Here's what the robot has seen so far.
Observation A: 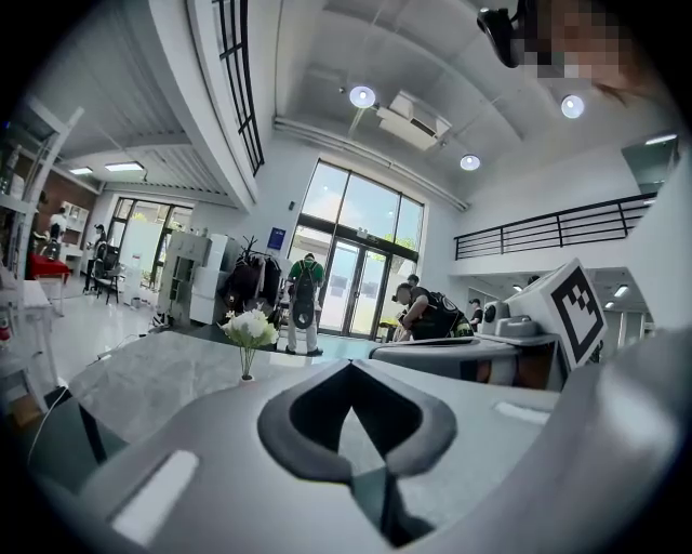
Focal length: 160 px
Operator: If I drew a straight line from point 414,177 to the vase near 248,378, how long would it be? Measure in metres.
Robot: 5.23
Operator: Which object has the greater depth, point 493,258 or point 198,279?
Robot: point 493,258
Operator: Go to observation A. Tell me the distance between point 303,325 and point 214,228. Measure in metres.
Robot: 2.88
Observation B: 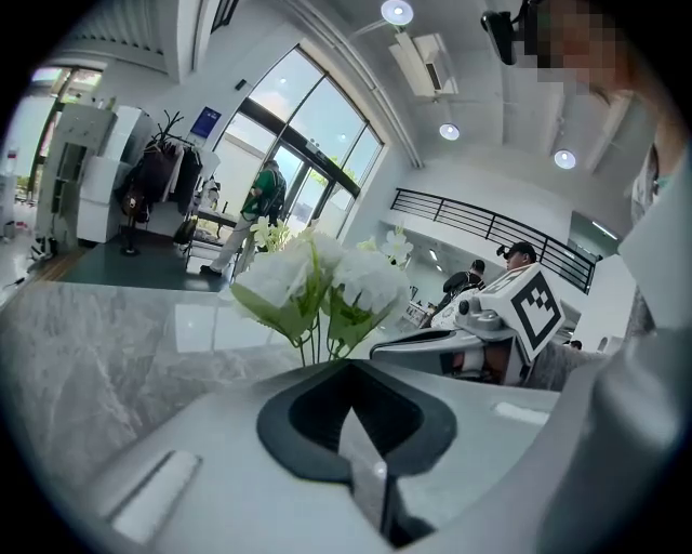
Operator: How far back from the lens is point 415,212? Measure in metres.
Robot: 4.53
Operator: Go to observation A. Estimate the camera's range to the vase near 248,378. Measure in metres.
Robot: 0.35
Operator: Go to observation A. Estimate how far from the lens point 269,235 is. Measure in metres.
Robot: 3.22
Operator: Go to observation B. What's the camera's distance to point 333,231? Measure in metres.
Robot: 4.27
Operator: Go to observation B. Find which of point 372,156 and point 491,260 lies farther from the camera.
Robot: point 372,156
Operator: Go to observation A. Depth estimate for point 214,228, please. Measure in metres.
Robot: 2.86
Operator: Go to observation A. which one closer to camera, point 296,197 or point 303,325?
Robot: point 303,325
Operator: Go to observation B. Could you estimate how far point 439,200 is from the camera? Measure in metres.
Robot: 4.13
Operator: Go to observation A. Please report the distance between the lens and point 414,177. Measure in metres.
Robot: 3.98
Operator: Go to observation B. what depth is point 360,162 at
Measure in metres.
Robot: 3.89
